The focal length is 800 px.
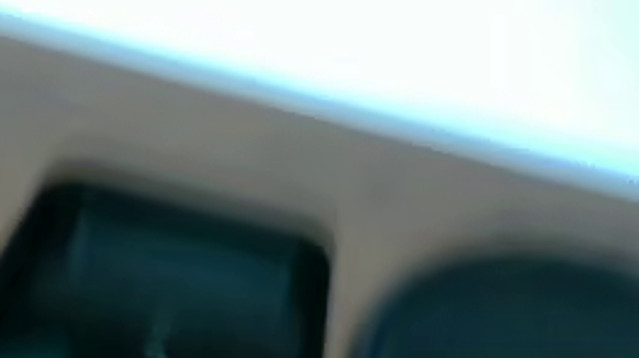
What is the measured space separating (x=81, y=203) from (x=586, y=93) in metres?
0.428

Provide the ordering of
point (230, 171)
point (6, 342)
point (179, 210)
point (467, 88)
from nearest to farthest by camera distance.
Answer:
1. point (6, 342)
2. point (179, 210)
3. point (230, 171)
4. point (467, 88)

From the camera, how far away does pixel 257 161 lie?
0.618m

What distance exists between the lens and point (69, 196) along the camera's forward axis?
0.511 m

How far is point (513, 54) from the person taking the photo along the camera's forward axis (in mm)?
668

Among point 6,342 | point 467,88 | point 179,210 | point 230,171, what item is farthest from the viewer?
point 467,88

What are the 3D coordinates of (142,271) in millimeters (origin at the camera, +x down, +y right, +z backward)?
(58, -113, -497)

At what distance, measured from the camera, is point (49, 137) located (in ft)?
1.903

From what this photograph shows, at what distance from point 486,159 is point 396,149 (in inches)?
3.31

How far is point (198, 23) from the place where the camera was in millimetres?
672

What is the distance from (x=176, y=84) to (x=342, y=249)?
0.225 metres

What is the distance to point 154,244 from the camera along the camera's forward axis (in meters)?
0.519

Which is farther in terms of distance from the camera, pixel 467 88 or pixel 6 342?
pixel 467 88

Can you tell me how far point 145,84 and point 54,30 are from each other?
0.102 metres

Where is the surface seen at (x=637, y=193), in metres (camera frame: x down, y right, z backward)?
(0.012, 0.278, -0.718)

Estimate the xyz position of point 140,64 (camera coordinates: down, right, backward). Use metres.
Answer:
(-0.101, -0.159, -0.687)

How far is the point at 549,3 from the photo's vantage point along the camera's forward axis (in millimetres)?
640

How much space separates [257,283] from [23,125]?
0.733ft

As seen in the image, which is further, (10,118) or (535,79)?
(535,79)

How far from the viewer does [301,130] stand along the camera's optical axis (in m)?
0.667

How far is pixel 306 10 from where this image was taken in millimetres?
658

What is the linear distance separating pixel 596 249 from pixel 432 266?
152mm
